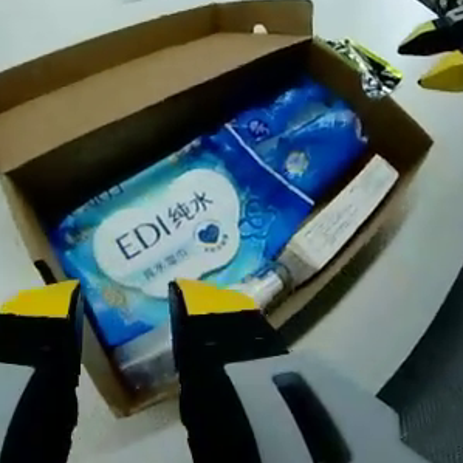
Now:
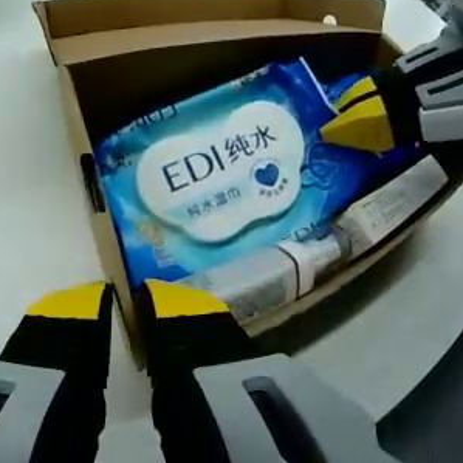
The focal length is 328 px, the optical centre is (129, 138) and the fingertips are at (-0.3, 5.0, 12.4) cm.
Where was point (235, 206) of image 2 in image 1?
[184, 264]
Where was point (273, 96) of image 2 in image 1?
[206, 162]
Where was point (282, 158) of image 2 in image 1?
[221, 218]
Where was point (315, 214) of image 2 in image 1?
[256, 259]
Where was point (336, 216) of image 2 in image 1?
[277, 254]
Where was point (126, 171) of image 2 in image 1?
[84, 245]
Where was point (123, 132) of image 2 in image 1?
[77, 213]
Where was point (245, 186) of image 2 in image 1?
[191, 246]
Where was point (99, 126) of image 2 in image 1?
[55, 209]
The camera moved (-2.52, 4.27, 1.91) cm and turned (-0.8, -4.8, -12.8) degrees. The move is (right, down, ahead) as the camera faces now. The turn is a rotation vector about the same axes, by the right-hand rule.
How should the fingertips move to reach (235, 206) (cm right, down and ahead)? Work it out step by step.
Same point in image 1: (184, 264)
Lens distortion: too large to triangulate
Estimated depth ≈ 17.3 cm
Right of the camera ≈ 5.9 cm
Down from the camera ≈ 3.8 cm
Offset = (right, down, depth) - fingertips = (5.9, 3.8, 17.3) - (-0.3, 5.0, 12.4) = (6.2, -1.2, 4.9) cm
Between the fingers? no
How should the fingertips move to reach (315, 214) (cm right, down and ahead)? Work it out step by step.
Same point in image 1: (256, 259)
Lens distortion: too large to triangulate
Estimated depth ≈ 16.6 cm
Right of the camera ≈ 10.9 cm
Down from the camera ≈ 4.5 cm
Offset = (right, down, depth) - fingertips = (10.9, 4.5, 16.6) - (-0.3, 5.0, 12.4) = (11.2, -0.5, 4.2) cm
Between the fingers? no
